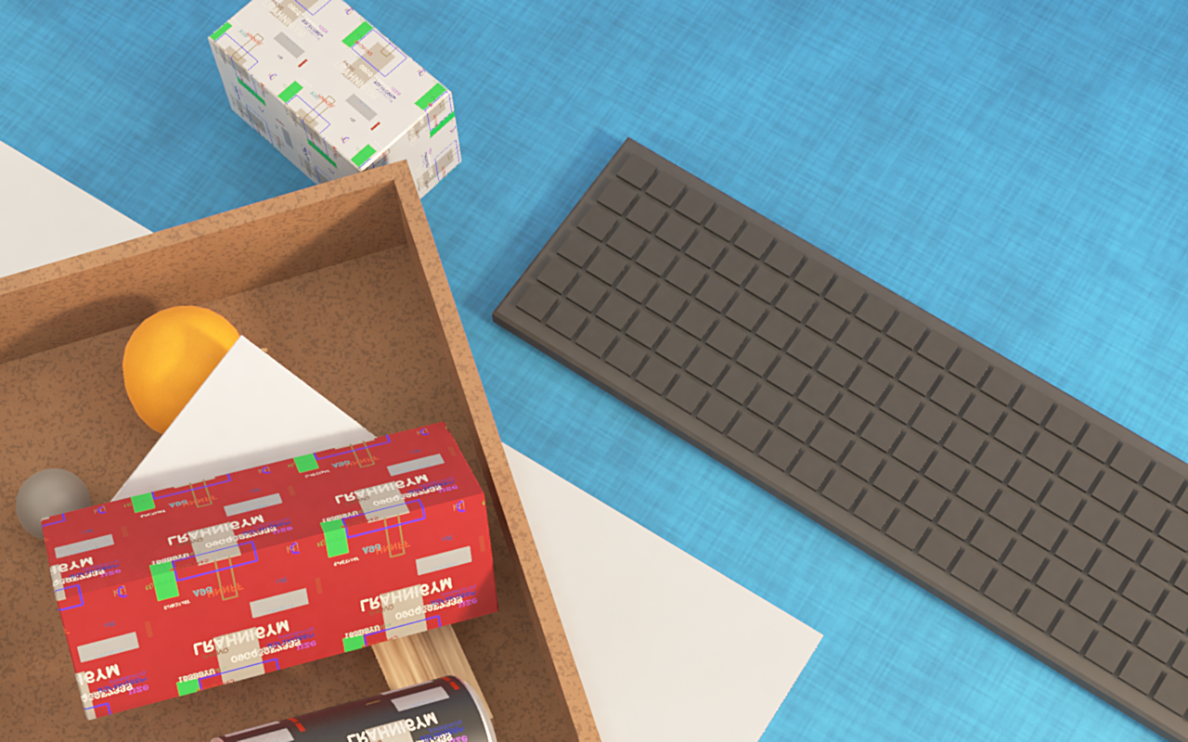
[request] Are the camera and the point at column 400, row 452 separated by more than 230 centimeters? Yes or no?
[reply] no
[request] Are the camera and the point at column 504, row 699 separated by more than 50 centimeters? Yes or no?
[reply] yes
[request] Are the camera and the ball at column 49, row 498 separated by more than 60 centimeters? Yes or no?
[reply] yes
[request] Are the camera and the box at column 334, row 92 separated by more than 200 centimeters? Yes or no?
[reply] no
